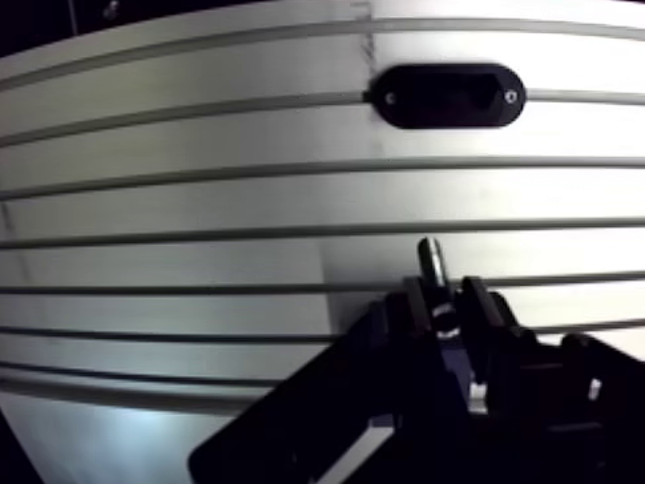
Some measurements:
> Compute the norm of the vector from the point at (254, 273) to the black oval bolt holder at (446, 95).
[1] 478 millimetres
[2] 734 millimetres
[3] 202 millimetres
[4] 311 millimetres
3
> Which would the camera see as farther away: the point at (371, 232) or the black oval bolt holder at (446, 95)?
[1] the black oval bolt holder at (446, 95)
[2] the point at (371, 232)
2
> I'm wondering how far the point at (371, 232) is from the point at (174, 378).
[1] 245 millimetres
[2] 114 millimetres
[3] 25 millimetres
[4] 53 millimetres
1
> Does the point at (371, 31) appear closer to the camera than the point at (174, 378) in this picture?
[1] Yes
[2] No
1
